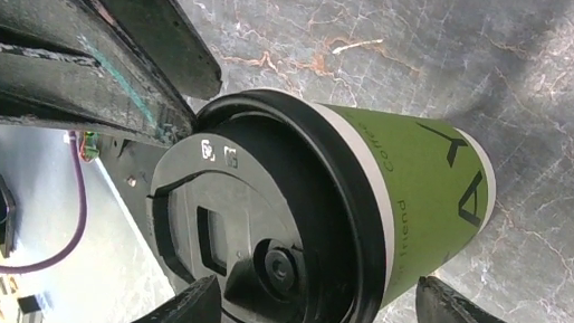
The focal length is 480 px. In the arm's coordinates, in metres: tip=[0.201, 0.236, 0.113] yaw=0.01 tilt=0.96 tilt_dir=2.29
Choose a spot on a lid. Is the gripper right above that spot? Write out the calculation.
Lid: pixel (250, 227)
Where the gripper would land: (317, 286)
Offset right in the image ≈ -0.004 m
Offset up in the image ≈ 0.021 m
Image right, in the arm's axes = (cos(yaw), sin(yaw)) = (cos(0.01), sin(0.01)) = (1.000, 0.010)
Image up, in the arm's axes = (-sin(yaw), cos(yaw)) = (-0.010, 1.000)
Move = offset right * image right + offset up * image up = -0.004 * (1.000, 0.010) + 0.021 * (-0.010, 1.000) = (-0.004, 0.021) m
Goal = tip + move = (0.201, 0.236) + (-0.004, 0.021) = (0.197, 0.257) m
Length of the move = sqrt((-0.004)^2 + 0.021^2) = 0.021 m
Lined up (within 0.02 m)? 0.021 >= 0.02, so no
